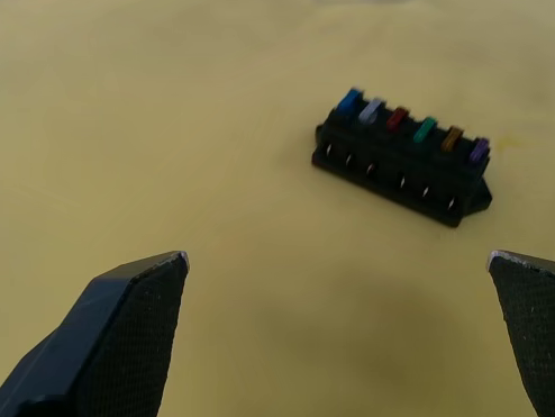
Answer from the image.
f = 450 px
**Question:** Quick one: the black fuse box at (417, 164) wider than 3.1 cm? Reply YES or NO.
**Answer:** YES

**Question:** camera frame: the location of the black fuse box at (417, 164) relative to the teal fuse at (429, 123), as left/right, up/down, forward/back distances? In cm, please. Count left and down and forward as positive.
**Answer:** [0.8, 2.4, -0.6]

